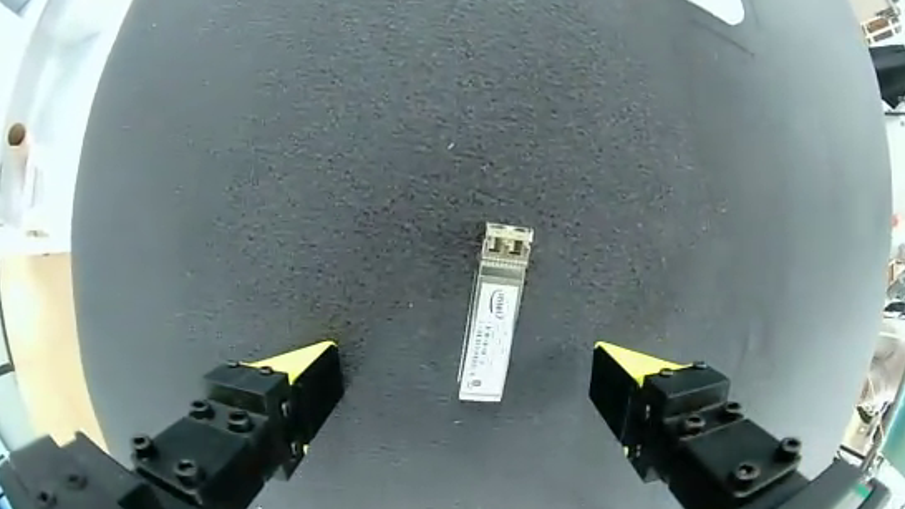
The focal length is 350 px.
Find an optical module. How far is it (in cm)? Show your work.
Position in the image: (496, 314)
Edges: (470, 310), (518, 318)
Span in pixels = sqrt((518 - 470)**2 + (318 - 310)**2) = 49 px
Real span ~ 1.5 cm
Distance from the camera = focal length * real span / span in pixels = 350 * 1.5 / 49 = 10.7 cm
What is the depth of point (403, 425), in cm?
10.2
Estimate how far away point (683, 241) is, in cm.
11.5
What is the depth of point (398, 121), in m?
0.105
